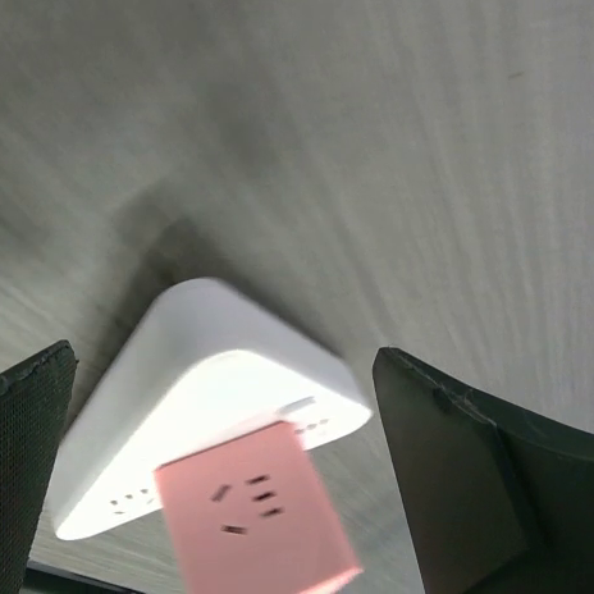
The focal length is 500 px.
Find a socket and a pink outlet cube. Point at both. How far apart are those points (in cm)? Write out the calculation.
Socket: pixel (210, 369), depth ≈ 15.8 cm
Pink outlet cube: pixel (254, 524), depth ≈ 18.0 cm
Gap across the image ≈ 6.1 cm
Depth gap = 18.0 − 15.8 = 2.2 cm
Straight-line distance = √(gap across the image² + depth gap²) = √(6.1² + 2.2²) = 6.5 cm
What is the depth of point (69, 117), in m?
0.14
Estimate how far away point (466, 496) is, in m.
0.09
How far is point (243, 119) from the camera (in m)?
0.17
